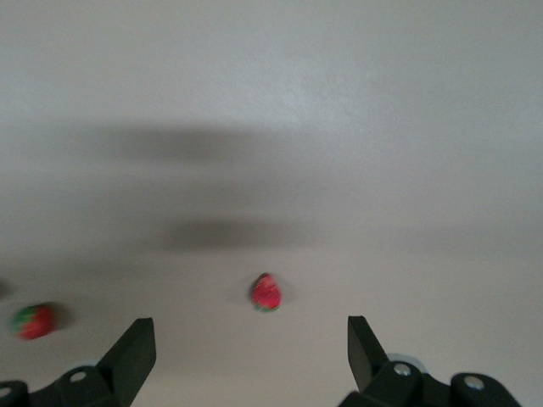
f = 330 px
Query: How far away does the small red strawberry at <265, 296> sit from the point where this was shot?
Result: approx. 34.6 cm
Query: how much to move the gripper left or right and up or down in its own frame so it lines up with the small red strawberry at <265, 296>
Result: right by 0.3 cm, then down by 5.8 cm
